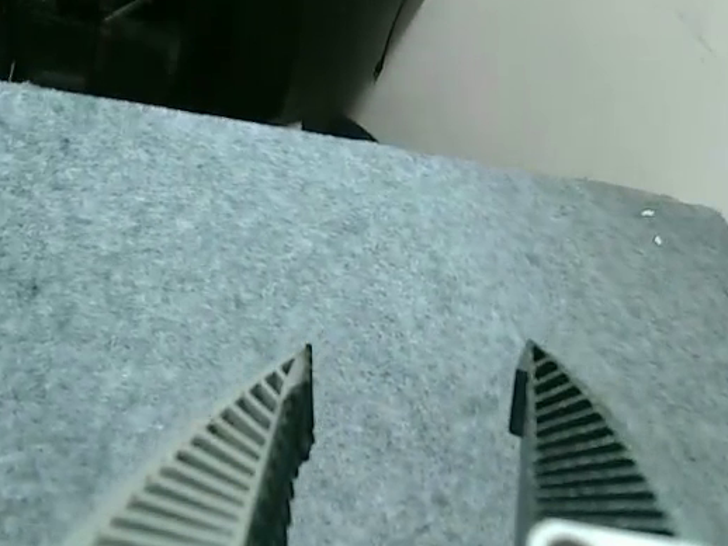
i need the depth for point column 198, row 181
Tell me briefly. That's 0.307 metres.
Between point column 547, row 246 and point column 66, row 445, what's the distance? Tell me briefly. Around 0.269 metres.
Distance of point column 496, row 0 relative to point column 572, row 513? Tell me briefly. approx 0.664 metres
